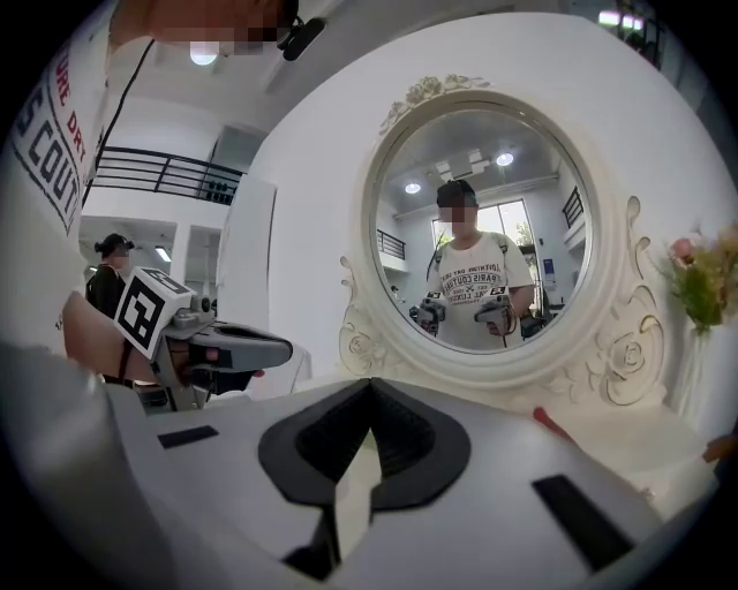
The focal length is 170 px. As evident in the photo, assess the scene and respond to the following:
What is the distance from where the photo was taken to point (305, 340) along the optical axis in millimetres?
659

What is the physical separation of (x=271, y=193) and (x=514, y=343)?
57.55 inches

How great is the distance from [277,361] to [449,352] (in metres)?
0.272

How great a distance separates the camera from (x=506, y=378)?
209 millimetres

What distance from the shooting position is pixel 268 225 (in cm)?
101.5

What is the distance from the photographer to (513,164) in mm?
231

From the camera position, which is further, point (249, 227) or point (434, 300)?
point (249, 227)

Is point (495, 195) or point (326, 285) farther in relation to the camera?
point (326, 285)

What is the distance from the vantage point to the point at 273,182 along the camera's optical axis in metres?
1.138

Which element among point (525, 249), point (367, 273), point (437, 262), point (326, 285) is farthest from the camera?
point (326, 285)

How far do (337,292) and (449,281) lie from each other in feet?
1.031

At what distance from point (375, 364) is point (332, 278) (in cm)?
28.5

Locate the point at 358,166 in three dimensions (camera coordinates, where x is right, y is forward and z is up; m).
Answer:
(-0.039, 0.462, 0.385)

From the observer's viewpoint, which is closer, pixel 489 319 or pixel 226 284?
pixel 489 319

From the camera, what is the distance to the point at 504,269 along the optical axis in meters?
0.256

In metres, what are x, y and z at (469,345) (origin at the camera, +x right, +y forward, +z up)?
(0.177, 0.281, -0.093)

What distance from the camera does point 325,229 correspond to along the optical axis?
566 mm

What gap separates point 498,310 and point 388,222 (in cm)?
30.7

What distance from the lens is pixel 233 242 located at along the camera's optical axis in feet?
2.772

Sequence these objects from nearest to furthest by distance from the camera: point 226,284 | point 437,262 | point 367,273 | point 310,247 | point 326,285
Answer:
1. point 437,262
2. point 367,273
3. point 326,285
4. point 310,247
5. point 226,284

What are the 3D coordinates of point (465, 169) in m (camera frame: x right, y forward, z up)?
(0.199, 0.296, 0.260)

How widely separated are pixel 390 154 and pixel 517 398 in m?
0.599

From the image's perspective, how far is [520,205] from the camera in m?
0.234
